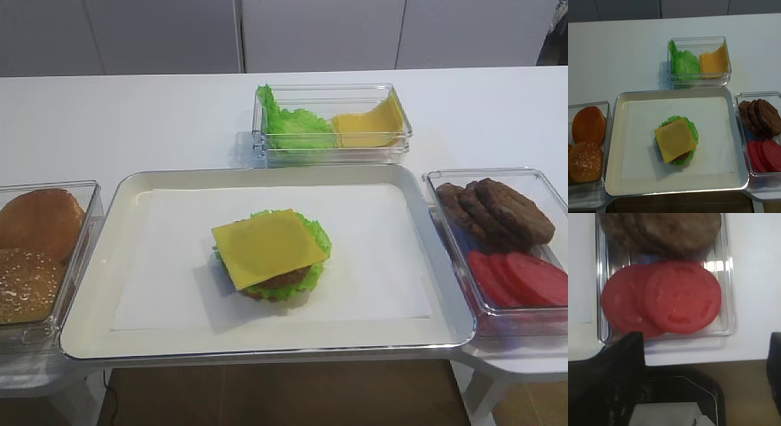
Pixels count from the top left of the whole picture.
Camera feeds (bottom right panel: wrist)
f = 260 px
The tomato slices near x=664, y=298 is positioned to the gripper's left.
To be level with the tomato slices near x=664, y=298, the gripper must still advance 135 mm.
